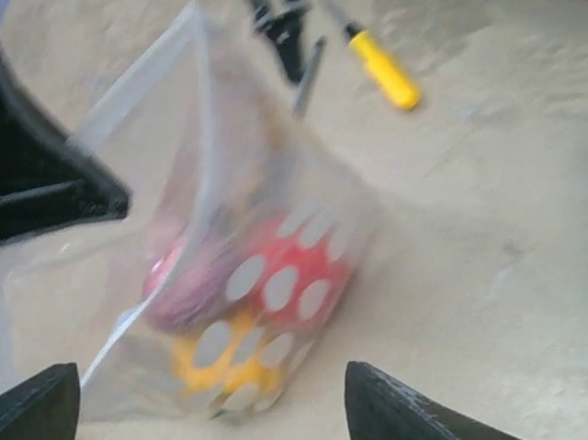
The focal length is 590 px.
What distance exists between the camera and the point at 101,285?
542 millimetres

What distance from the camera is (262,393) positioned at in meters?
0.417

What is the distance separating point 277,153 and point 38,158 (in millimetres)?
111

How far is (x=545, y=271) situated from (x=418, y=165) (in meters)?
0.117

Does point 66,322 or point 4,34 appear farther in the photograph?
point 4,34

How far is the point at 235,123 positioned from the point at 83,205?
85mm

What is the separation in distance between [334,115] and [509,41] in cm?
14.1

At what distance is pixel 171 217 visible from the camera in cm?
30.7

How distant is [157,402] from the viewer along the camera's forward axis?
33.3 centimetres

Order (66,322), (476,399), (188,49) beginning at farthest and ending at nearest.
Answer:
(66,322), (476,399), (188,49)

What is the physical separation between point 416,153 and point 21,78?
0.501 meters

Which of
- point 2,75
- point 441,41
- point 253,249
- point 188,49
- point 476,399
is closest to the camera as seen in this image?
point 2,75

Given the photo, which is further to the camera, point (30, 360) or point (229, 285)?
point (30, 360)

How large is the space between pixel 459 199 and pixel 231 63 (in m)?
0.250

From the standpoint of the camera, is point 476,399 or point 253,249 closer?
point 253,249

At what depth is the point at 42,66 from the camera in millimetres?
684

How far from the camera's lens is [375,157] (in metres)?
0.481

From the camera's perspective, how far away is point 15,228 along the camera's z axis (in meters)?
0.257

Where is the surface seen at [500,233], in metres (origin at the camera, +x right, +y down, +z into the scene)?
(0.139, 0.010, 0.427)

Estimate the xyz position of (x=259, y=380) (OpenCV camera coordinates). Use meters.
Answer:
(-0.024, 0.110, 0.403)

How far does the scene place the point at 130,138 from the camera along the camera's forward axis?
0.900 ft

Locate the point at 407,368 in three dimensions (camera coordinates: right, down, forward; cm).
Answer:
(7.6, 10.3, 41.9)

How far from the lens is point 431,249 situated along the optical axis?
1.446ft
